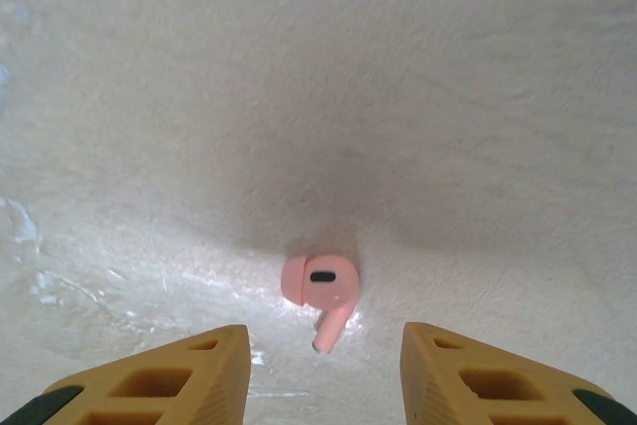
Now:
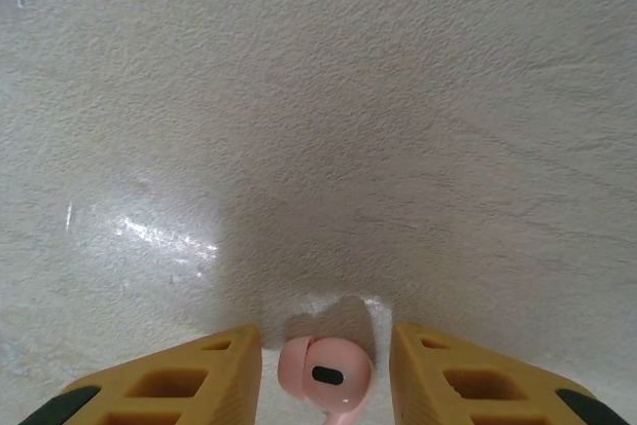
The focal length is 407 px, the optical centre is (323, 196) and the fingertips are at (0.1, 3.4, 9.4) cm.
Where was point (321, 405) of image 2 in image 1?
[316, 307]
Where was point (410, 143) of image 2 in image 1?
[387, 93]
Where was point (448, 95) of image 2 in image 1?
[413, 56]
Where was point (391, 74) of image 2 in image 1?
[373, 40]
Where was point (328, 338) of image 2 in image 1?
[322, 256]
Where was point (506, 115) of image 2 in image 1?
[457, 72]
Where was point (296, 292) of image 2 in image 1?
[297, 218]
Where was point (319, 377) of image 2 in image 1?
[316, 279]
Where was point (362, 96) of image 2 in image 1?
[352, 56]
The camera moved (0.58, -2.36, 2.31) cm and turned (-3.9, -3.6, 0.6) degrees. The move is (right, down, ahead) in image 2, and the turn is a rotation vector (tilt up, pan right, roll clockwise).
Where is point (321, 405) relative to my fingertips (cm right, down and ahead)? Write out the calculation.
Same point in image 1: (316, 307)
Lens distortion: small
Without the rotation = (316, 307) rotated by (3.9, 3.6, -0.6) degrees = (343, 278)
Shift in y = 278 − 405 = -127 px
Pixels from centre = 278 − 196 = 82 px
Depth = (focal length × move down − pixels from centre × move ahead) ÷ shift = (407 × (-2.36) − 82 × 2.31) ÷ (-127) = (-960.52 − 189.42) ÷ (-127) = -1149.94 ÷ (-127) = 9.1 cm
Right of the camera = (x − centre x) × depth ÷ focal length = (321 − 323) × 9.1 ÷ 407 = 0.0 cm
Down from the camera = (y − centre y) × depth ÷ focal length = (405 − 196) × 9.1 ÷ 407 = 4.7 cm
Offset = (right, down, depth) − fingertips = (0.0, 4.7, 9.1) − (0.1, 3.4, 9.4) = (-0.1, 1.3, -0.3) cm
Would the fingertips close on that exact spot? maybe
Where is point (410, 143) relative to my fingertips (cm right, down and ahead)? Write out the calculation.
Same point in image 1: (387, 93)
Lens distortion: small
Without the rotation = (387, 93) rotated by (3.9, 3.6, -0.6) degrees = (414, 61)
Shift in y = 61 − 143 = -82 px
Pixels from centre = 61 − 196 = -135 px
Depth = (focal length × move down − pixels from centre × move ahead) ÷ shift = (407 × (-2.36) − (-135) × 2.31) ÷ (-82) = (-960.52 − (-311.85)) ÷ (-82) = -648.67 ÷ (-82) = 7.9 cm
Right of the camera = (x − centre x) × depth ÷ focal length = (410 − 323) × 7.9 ÷ 407 = 1.7 cm
Down from the camera = (y − centre y) × depth ÷ focal length = (143 − 196) × 7.9 ÷ 407 = -1.0 cm
Offset = (right, down, depth) − fingertips = (1.7, -1.0, 7.9) − (0.1, 3.4, 9.4) = (1.6, -4.4, -1.5) cm
Would the fingertips close on that exact spot? no
